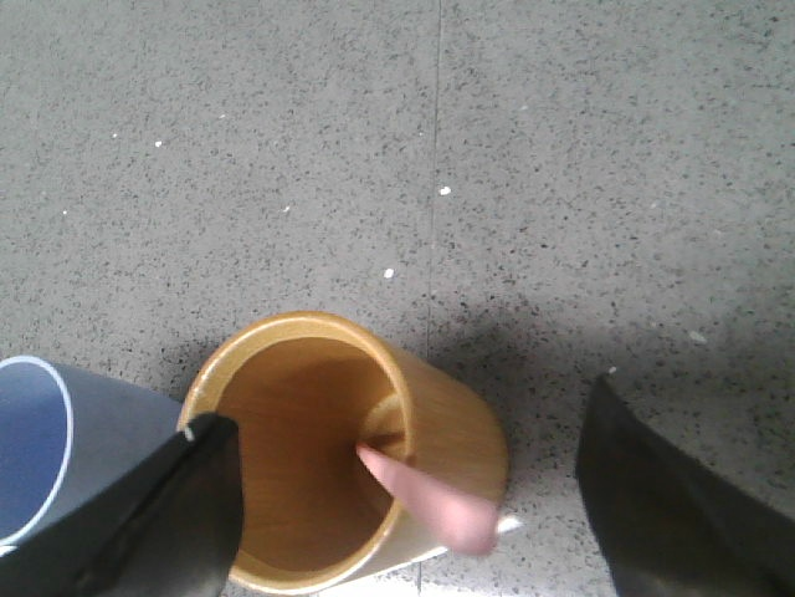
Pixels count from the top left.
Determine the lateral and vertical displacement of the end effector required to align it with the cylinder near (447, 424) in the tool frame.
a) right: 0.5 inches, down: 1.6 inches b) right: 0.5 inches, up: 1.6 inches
a) right: 0.5 inches, down: 1.6 inches
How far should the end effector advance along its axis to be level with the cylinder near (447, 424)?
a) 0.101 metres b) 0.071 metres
b) 0.071 metres
